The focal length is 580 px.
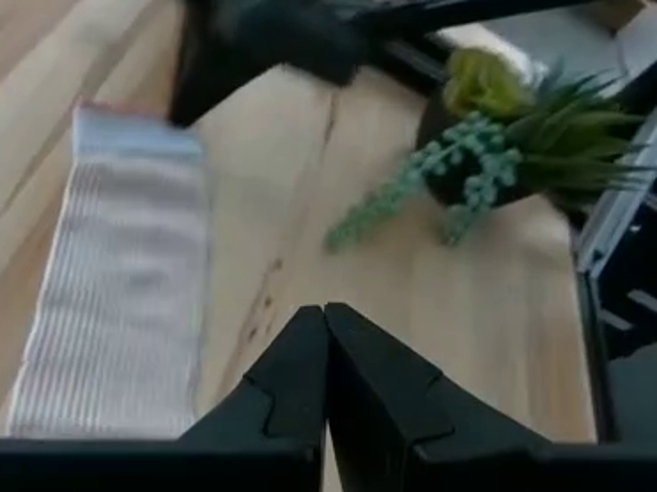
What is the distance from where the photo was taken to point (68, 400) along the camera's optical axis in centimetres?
22.8

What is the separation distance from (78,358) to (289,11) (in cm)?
16.6

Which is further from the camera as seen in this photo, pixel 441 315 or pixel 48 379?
pixel 441 315

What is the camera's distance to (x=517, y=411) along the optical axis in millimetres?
350

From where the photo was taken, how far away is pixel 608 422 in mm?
383

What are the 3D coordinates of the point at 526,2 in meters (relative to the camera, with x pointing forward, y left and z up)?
(0.422, -0.142, 0.176)

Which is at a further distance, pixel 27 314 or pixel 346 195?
pixel 346 195

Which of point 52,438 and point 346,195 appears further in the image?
point 346,195

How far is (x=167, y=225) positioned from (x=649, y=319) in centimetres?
53.0

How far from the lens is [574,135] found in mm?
353

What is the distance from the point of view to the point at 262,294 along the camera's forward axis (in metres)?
0.30

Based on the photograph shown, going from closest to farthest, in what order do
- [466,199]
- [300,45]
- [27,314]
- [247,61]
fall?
[300,45]
[27,314]
[247,61]
[466,199]

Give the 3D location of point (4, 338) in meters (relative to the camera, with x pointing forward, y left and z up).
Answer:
(0.227, 0.135, -0.039)

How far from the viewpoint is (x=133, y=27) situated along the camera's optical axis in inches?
14.36

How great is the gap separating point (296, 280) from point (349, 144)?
5.15 inches

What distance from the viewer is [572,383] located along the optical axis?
0.39 metres

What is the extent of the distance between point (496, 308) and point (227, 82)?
22.9cm

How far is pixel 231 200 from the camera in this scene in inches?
12.85

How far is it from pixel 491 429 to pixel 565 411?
1.124 feet

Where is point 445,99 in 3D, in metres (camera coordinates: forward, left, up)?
(0.390, -0.077, 0.098)

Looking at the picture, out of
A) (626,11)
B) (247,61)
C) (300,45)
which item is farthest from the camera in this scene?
(626,11)

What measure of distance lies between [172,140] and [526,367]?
0.852 ft

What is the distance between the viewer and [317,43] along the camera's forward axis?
213 millimetres
